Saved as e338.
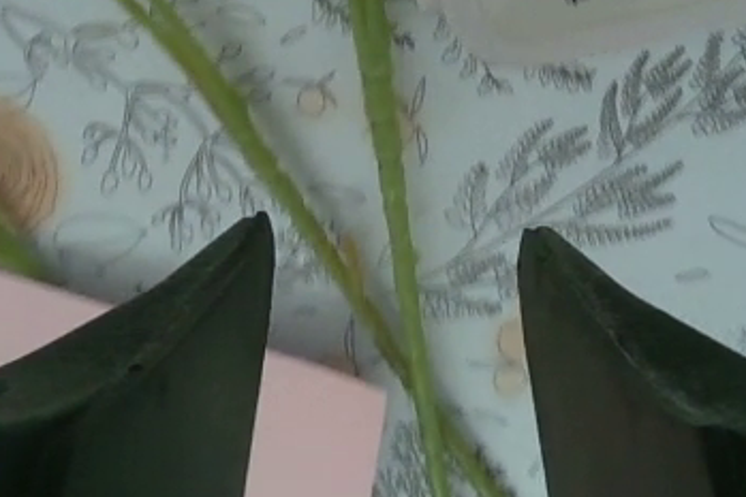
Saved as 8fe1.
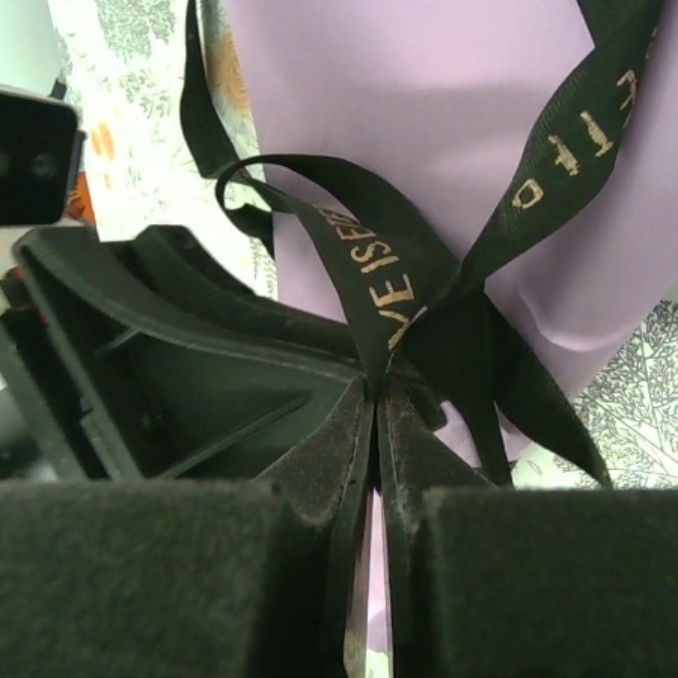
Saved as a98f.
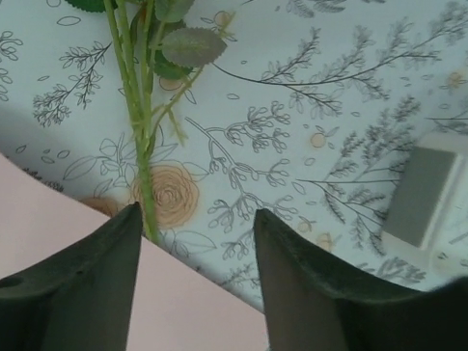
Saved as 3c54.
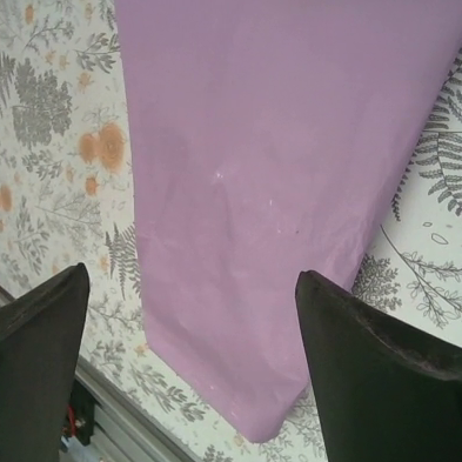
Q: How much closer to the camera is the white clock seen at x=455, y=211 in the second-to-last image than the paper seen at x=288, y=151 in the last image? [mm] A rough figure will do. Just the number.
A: 62
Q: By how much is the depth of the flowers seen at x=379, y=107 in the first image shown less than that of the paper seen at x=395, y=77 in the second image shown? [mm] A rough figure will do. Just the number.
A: 34
